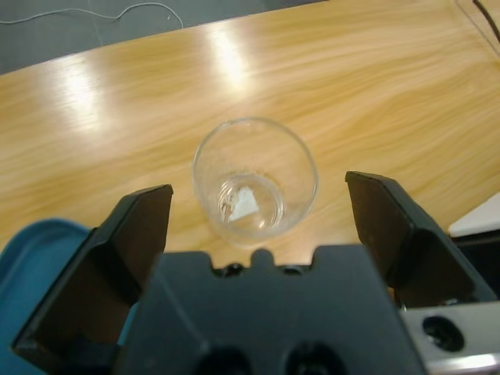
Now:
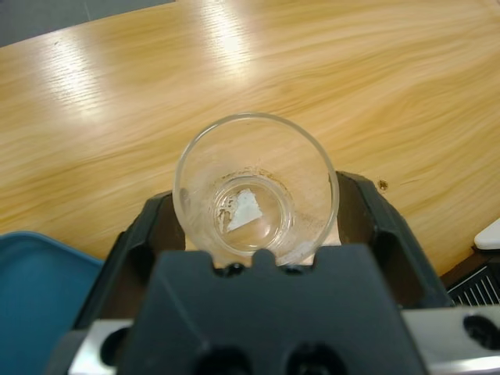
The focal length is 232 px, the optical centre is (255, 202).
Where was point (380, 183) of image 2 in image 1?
hidden
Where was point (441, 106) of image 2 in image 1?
[416, 114]
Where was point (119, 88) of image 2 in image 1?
[137, 100]
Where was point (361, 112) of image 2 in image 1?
[345, 120]
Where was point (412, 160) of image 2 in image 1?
[391, 160]
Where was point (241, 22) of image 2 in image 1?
[243, 45]
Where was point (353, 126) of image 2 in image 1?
[338, 132]
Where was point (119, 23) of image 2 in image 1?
[137, 46]
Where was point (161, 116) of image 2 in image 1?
[173, 124]
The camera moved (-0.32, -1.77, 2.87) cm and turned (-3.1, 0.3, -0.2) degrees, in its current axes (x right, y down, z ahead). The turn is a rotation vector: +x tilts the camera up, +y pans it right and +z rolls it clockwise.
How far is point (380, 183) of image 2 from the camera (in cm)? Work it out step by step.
Same point in image 1: hidden, so can't triangulate
Estimated depth ≈ 20.2 cm
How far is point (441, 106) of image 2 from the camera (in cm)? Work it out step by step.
Same point in image 1: (416, 114)
Lens distortion: small
With the camera's turn undone = (416, 114) rotated by (3.1, -0.3, 0.2) degrees = (418, 100)
Disparity in x = 418 - 441 = -23 px
Pixels from centre = 418 - 255 = 163 px
Depth = (focal length × move right - pixels from centre × move ahead) / disparity = (232 × (-0.32) - 163 × 2.87) / (-23) = (-74.24 - 467.81) / (-23) = -542.05 / (-23) = 23.6 cm
